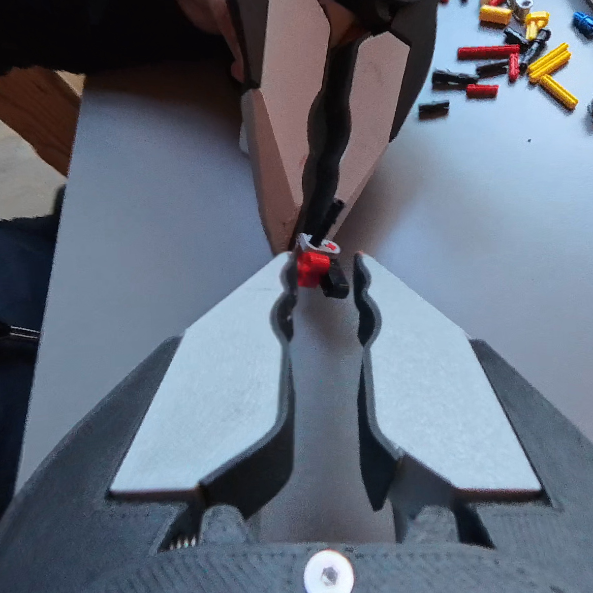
Give the depth of pixel (458, 163) relative to the camera.
A) 75.0 centimeters
B) 19.4 centimeters
C) 38.2 centimeters
B) 19.4 centimeters
How far does pixel (453, 194) lie from the point of view of this shot?
A) 18.8 centimeters
B) 9.6 centimeters
A) 18.8 centimeters
How far from the camera would you say pixel (269, 197) is?
A) 28.5 centimeters
B) 9.0 centimeters
C) 16.0 centimeters
C) 16.0 centimeters
